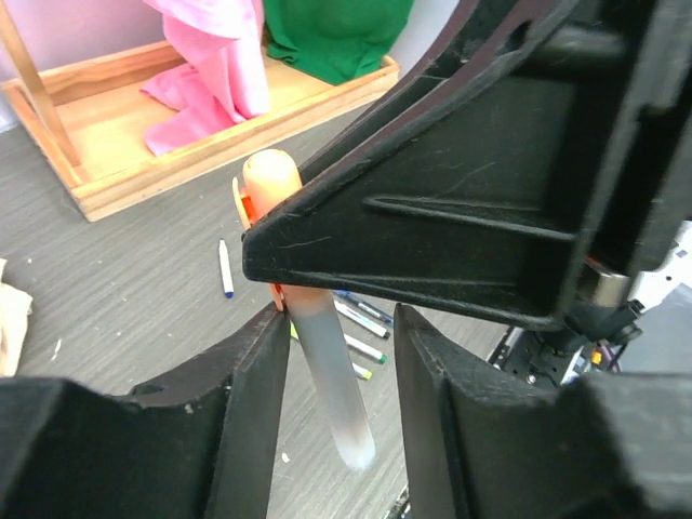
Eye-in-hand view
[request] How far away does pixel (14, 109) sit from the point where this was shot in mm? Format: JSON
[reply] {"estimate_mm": 558}
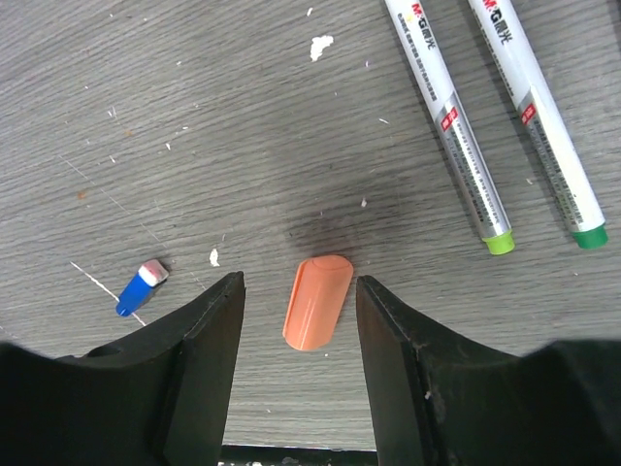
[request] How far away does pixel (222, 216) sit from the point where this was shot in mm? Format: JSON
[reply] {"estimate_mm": 180}
